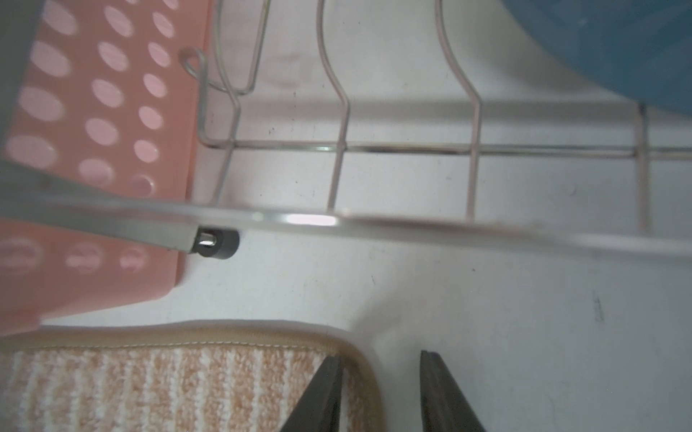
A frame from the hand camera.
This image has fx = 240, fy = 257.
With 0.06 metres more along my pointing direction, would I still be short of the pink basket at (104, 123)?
No.
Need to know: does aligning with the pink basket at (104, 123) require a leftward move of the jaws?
Yes.
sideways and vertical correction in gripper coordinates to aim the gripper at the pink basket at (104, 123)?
0.087 metres left / 0.079 metres up.
